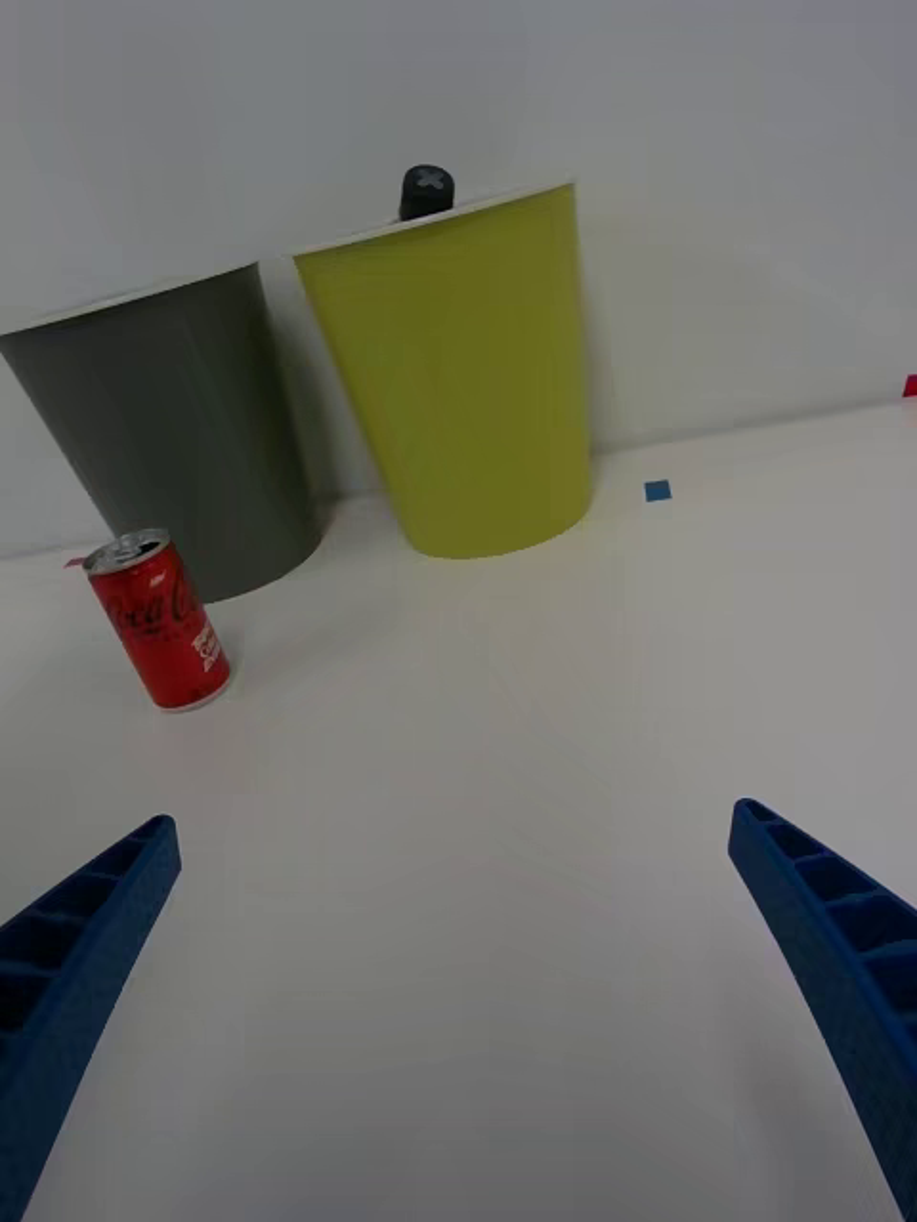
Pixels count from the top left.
The light green bin at (465, 373): how wide? Tell me briefly. -> Best guess: 16.9 cm.
Set the gripper width for the can at (161, 621): how wide is it? Answer in a sentence. -> I'd say 5.2 cm.
How long is the can at (161, 621)? Tell me briefly. -> Around 11.1 cm, longest side.
At what distance from the camera does the gray bin at (178, 434) appear? Tell me briefly. -> About 52.7 cm.
